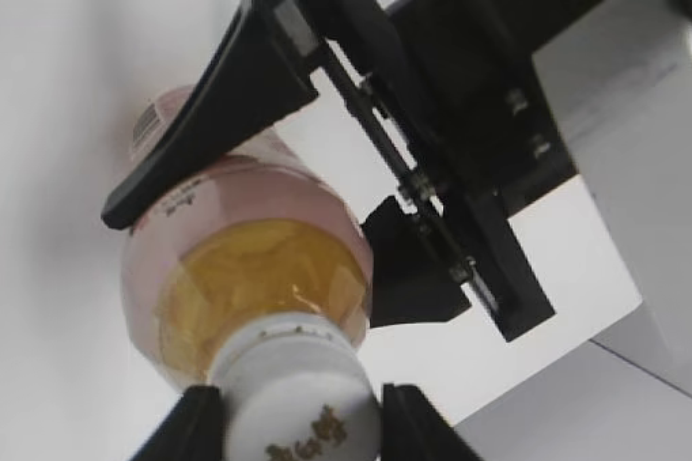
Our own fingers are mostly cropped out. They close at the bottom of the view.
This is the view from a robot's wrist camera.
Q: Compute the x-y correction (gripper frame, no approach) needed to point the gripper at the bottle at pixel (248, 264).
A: 0.4 inches left, 0.9 inches up.
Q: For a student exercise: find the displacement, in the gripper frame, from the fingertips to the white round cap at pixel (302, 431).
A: 0.0 inches left, 0.3 inches up, 0.3 inches back.
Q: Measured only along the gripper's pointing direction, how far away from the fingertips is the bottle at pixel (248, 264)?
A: Around 1.2 inches.
